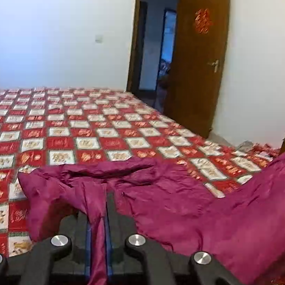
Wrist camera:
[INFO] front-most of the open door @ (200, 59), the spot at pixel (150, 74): open door @ (200, 59)
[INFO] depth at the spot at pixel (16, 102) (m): 1.09
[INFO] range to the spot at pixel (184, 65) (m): 2.90
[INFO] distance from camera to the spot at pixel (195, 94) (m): 2.80
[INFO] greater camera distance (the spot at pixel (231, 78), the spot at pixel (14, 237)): spot at pixel (231, 78)
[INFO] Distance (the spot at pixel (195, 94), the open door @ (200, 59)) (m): 0.47
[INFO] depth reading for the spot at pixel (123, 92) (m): 1.65
